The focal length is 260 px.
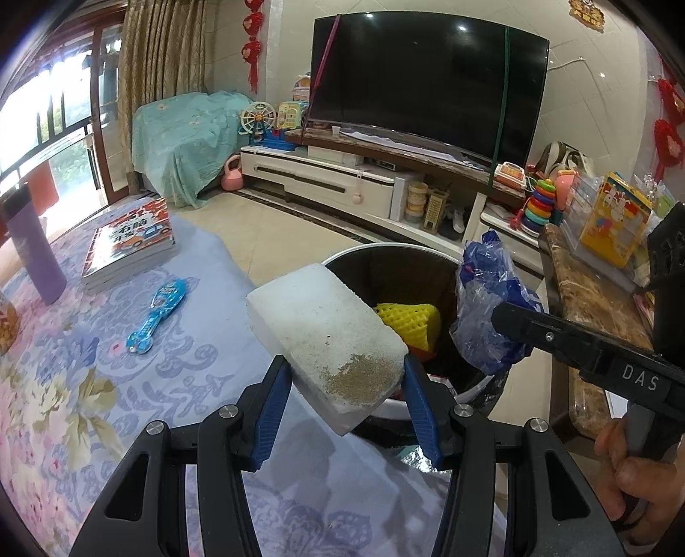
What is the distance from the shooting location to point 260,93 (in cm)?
142.7

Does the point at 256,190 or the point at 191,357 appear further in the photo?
the point at 256,190

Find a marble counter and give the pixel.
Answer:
(591, 308)

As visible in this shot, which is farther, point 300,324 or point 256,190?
point 256,190

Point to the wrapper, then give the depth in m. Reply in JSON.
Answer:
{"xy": [488, 308], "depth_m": 0.137}

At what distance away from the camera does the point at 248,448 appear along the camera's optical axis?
63 mm

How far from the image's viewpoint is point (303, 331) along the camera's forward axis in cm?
10.8

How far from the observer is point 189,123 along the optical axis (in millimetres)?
1290

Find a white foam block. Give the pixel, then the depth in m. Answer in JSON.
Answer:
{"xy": [325, 334], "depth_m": 0.109}

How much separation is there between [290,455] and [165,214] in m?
0.394

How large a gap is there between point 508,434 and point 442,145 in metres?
1.260

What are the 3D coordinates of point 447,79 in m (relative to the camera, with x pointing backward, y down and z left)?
(-0.804, -0.930, -0.439)

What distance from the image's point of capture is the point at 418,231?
1135 millimetres

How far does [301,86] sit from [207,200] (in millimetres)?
972

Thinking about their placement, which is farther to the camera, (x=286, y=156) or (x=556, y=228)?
(x=286, y=156)

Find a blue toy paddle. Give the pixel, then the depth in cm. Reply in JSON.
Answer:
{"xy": [156, 317], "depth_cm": 22.0}

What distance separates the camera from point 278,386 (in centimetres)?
9.5

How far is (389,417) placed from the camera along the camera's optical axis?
0.565 feet

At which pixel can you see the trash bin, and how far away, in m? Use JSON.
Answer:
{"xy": [376, 253], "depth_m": 0.305}

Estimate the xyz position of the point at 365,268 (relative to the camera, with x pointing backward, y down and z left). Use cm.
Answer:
(-30.9, -3.0, -2.3)

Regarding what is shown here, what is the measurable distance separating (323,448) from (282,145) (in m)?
1.597

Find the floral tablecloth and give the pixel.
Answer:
(85, 385)

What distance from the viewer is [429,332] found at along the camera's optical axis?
284 mm
